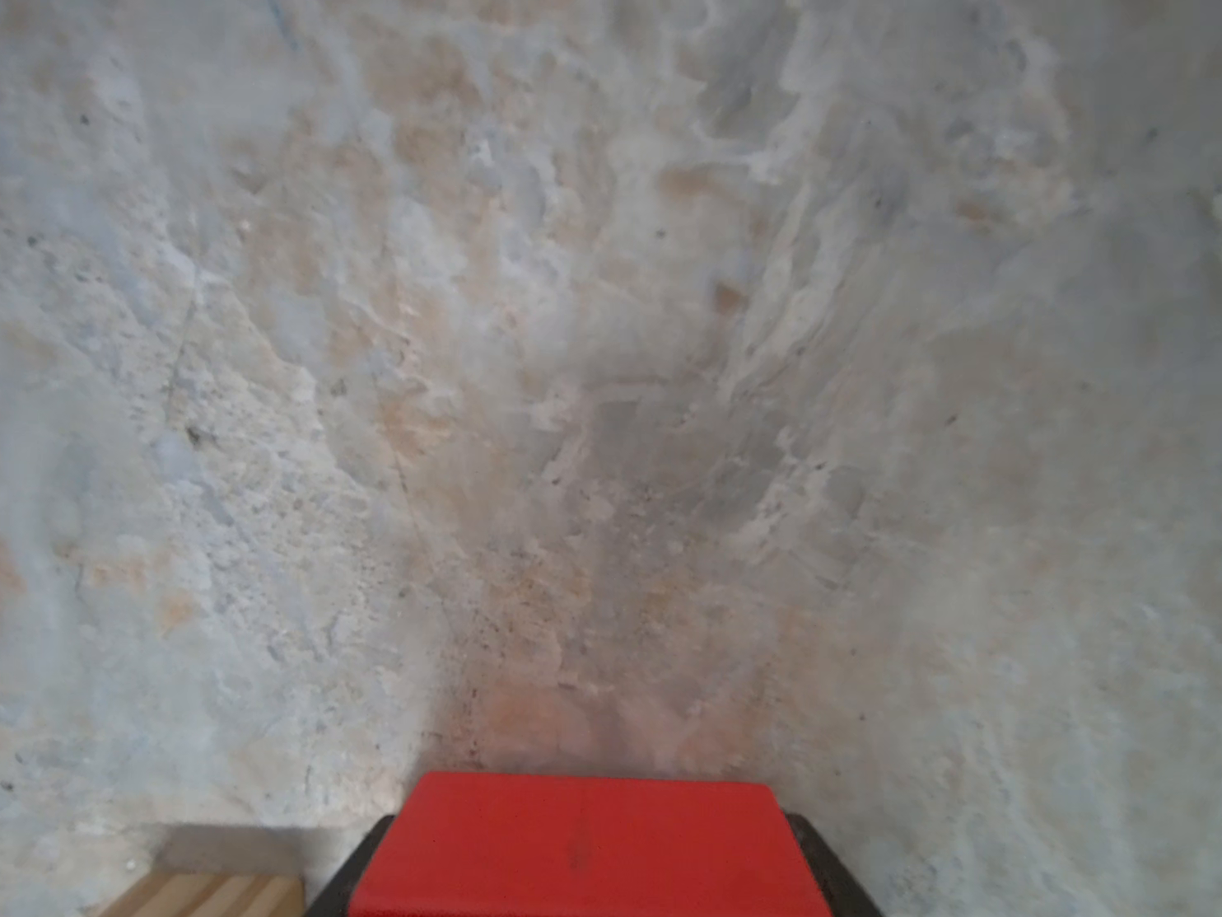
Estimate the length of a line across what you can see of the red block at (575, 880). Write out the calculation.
True span: about 6.0 cm
Opposite edges: (361, 880), (813, 880)
Span in pixels = 813 - 361 = 452 px
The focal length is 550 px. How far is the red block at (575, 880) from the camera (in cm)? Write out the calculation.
Depth = focal length * true span / span in pixels = 550 * 6.0 / 452 = 7.3 cm
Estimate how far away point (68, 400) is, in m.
0.093
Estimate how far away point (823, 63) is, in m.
0.085
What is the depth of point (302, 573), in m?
0.096
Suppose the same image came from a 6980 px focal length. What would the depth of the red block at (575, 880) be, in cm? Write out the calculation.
Depth = focal length * true span / span in pixels = 6980 * 6.0 / 452 = 92.7 cm
